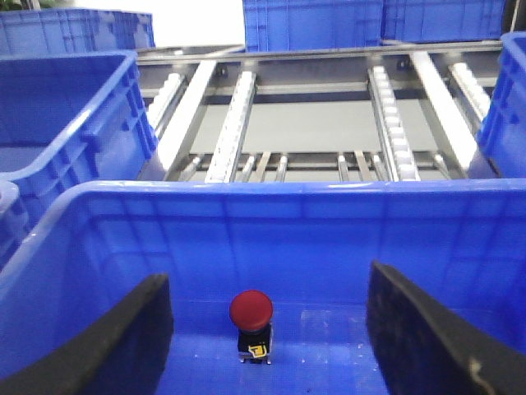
Say how the jaws should travel, in their own frame, to arrive at the dark red mushroom-shaped button. (in millimeters)
=> Left by 13 mm; down by 153 mm; forward by 200 mm
